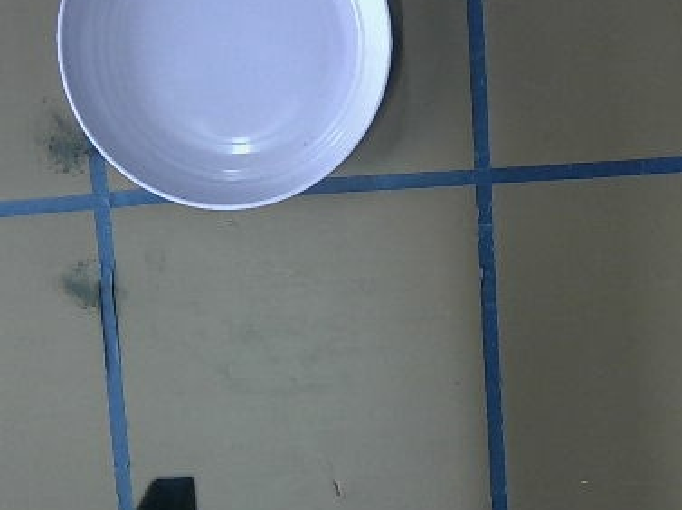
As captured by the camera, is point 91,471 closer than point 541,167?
No

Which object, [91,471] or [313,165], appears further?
[91,471]

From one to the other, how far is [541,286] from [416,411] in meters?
0.112

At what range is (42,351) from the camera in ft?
1.815

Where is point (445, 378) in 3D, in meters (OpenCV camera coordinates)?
(0.066, 0.078, 0.533)

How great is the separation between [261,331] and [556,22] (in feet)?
0.871

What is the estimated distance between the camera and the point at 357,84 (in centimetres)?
49.9

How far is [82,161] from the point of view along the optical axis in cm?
53.2

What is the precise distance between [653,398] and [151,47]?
1.251 feet

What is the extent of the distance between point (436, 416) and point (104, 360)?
0.215 meters

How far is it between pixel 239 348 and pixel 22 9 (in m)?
0.251

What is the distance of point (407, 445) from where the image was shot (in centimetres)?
54.2

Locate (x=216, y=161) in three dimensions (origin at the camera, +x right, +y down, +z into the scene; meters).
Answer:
(-0.077, -0.058, 0.519)

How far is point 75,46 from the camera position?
49.8 centimetres

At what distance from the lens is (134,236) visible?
0.536 metres

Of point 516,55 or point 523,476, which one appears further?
point 523,476

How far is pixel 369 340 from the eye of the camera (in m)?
0.534

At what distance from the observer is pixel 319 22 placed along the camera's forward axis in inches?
19.78

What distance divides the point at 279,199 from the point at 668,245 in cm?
24.0

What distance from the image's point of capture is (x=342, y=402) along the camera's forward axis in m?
0.541

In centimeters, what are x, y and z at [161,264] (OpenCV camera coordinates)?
(-11.3, 0.6, 53.8)
